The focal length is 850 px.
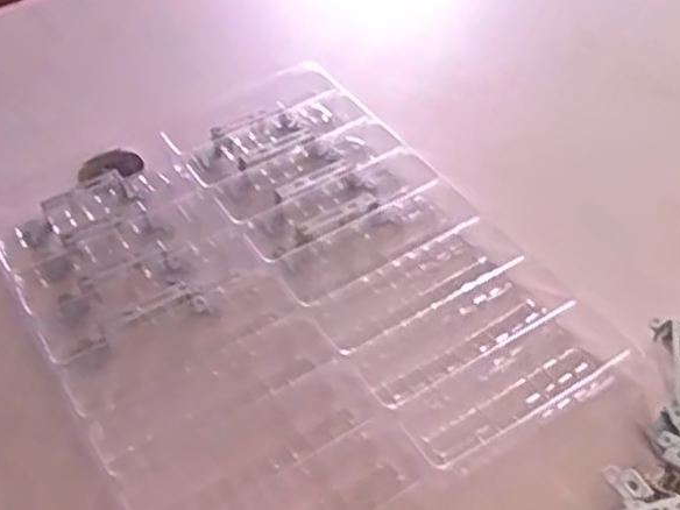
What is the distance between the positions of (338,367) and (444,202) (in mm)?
191

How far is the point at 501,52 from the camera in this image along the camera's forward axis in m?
0.87

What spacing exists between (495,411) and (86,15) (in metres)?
0.69

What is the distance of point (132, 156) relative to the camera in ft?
2.59

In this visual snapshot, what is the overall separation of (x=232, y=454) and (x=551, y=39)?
55.1 centimetres

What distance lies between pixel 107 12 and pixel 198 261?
463mm

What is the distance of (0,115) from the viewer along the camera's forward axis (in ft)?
2.93

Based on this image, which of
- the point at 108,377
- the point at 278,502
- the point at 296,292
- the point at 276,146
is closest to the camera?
the point at 278,502

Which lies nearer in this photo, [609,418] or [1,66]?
[609,418]

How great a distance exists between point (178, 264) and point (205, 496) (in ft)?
0.69

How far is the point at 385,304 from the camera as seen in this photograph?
0.64m

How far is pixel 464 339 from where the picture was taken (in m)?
0.62

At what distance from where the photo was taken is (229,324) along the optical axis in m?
0.65

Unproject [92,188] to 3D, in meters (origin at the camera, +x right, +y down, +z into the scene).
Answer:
(-0.220, -0.059, 0.749)

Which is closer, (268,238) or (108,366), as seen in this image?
(108,366)

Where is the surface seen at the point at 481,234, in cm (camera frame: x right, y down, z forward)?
(11.3, -1.6, 68.2)

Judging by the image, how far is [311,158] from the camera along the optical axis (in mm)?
772

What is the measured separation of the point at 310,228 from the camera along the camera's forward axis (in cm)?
67.1

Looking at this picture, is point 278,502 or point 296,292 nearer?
point 278,502

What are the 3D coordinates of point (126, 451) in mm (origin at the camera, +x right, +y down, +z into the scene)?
(-142, 130, 560)

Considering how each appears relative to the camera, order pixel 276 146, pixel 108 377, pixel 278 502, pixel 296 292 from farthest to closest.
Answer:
pixel 276 146
pixel 296 292
pixel 108 377
pixel 278 502

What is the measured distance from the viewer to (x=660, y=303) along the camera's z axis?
0.63 m

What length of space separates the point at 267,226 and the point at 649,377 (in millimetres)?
314
